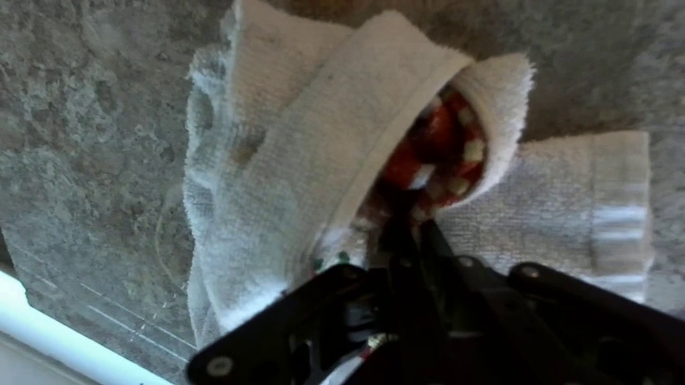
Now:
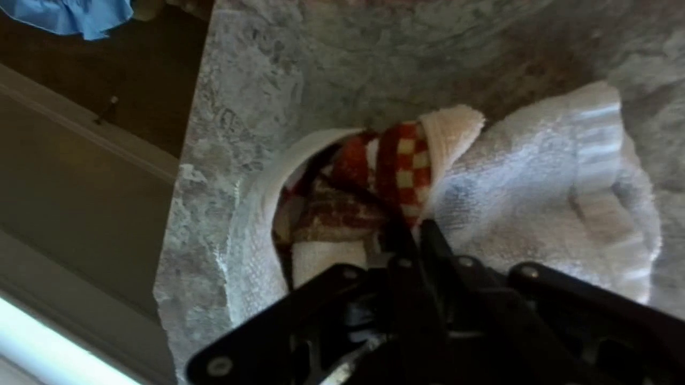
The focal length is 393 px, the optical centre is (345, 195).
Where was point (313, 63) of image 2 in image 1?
out of view
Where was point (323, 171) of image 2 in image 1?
moved
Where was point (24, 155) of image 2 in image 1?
out of view
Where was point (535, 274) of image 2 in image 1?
on the gripper
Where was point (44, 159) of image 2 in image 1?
out of view
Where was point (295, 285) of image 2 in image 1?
moved
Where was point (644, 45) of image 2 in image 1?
out of view
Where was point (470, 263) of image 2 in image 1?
on the gripper
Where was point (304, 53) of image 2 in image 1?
out of view
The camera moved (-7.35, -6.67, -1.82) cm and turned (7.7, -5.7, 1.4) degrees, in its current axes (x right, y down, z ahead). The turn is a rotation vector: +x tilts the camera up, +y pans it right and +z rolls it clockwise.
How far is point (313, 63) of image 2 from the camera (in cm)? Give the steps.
Match in image 1: out of view, so can't triangulate
Depth ≈ 20.0 cm
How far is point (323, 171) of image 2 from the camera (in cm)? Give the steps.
Match in image 1: it moved, so can't triangulate
Depth ≈ 15.7 cm
